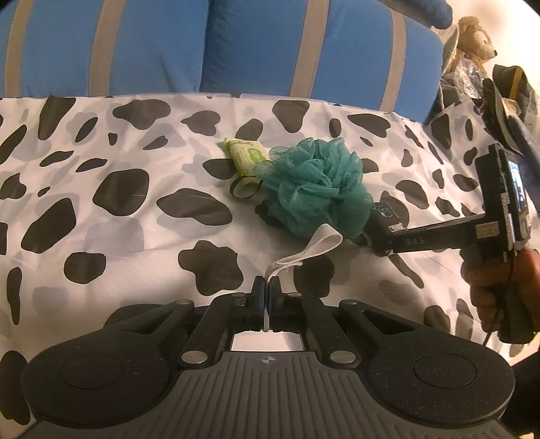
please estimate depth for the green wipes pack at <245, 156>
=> ~33.8 cm
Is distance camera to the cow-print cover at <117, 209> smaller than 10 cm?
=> No
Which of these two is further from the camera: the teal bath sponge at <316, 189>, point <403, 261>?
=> Point <403, 261>
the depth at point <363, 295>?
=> ~25.1 cm
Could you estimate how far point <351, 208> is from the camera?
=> ~25.8 cm
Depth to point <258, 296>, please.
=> ~11.1 cm
